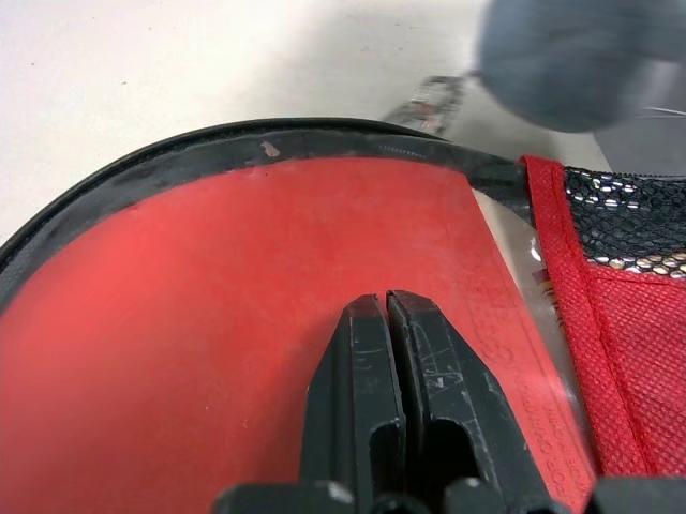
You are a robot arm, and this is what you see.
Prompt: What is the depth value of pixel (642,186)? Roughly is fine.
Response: about 127 mm

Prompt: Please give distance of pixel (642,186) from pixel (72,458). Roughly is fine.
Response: about 167 mm

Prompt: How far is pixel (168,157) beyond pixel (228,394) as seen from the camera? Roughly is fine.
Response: about 45 mm

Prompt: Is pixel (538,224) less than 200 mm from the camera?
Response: yes

